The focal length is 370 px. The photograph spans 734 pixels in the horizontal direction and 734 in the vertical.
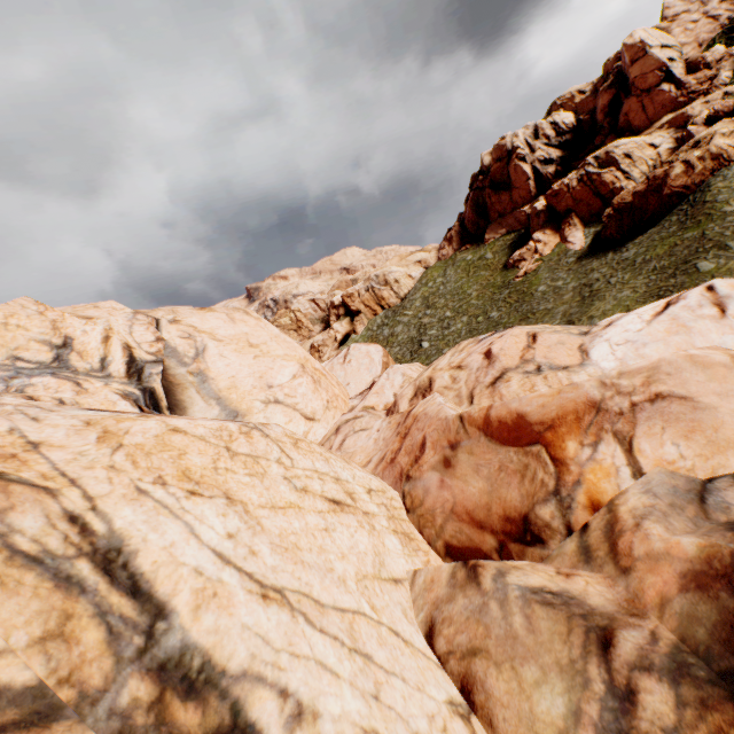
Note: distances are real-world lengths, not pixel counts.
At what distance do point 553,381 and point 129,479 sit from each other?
10.0m

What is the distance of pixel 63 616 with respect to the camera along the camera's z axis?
2.96m

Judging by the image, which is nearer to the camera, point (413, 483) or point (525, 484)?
point (525, 484)

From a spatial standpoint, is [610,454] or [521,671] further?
[610,454]

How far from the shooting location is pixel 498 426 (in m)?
7.73

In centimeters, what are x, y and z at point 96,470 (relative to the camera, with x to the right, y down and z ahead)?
(-351, 135, 477)

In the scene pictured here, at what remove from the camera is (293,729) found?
3.32 m

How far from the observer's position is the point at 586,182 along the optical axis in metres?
37.1

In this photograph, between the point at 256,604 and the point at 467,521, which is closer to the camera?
the point at 256,604

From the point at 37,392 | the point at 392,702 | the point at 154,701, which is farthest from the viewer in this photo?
the point at 37,392

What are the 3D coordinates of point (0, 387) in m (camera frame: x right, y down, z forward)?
(-8.04, 0.44, 8.05)

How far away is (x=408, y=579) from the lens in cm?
663

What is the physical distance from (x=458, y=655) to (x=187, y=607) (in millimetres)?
3702

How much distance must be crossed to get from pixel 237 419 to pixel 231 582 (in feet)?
30.8

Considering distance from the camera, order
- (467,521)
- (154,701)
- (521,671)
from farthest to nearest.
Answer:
(467,521) → (521,671) → (154,701)

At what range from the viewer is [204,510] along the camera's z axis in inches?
207

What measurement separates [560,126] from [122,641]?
61.3 metres

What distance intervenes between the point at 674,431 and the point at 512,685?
16.2 ft

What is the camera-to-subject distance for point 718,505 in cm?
559

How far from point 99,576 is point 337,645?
274cm

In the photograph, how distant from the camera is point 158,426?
6559mm

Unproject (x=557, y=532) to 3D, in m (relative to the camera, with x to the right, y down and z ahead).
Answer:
(3.28, 2.85, 6.30)

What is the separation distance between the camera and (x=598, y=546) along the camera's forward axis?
5.69 m
